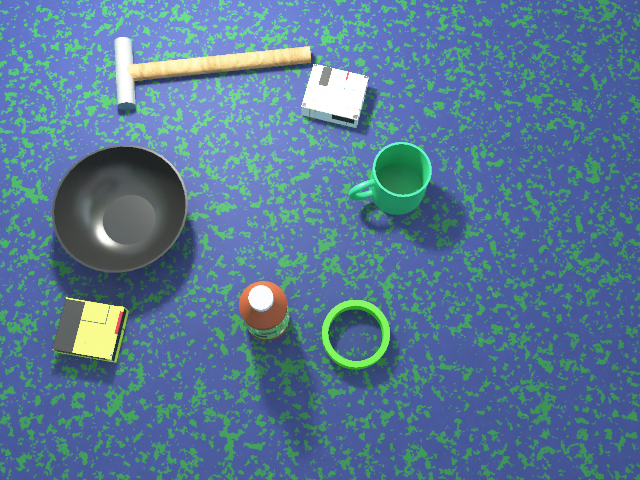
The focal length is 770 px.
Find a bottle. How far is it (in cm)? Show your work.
Location: (264, 310)
Edge pixels: (244, 321), (286, 300)
Size in the image = √((286 − 244)² + (321 − 300)²) = 47 px
Physical size ≈ 5.9 cm
Depth = focal length × physical size ÷ size in the image = 770 × 5.9 ÷ 47 = 96.7 cm
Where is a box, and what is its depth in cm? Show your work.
Location: (90, 329)
Edge pixels: (59, 324), (122, 335)
Size in the image = √((122 − 59)² + (335 − 324)²) = 64 px
Physical size ≈ 8.6 cm
Depth = focal length × physical size ÷ size in the image = 770 × 8.6 ÷ 64 = 103.5 cm
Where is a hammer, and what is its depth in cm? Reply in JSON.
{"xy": [192, 66], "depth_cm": 115.9}
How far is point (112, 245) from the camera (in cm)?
109.7
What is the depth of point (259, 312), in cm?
95.4
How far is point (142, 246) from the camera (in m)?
1.097
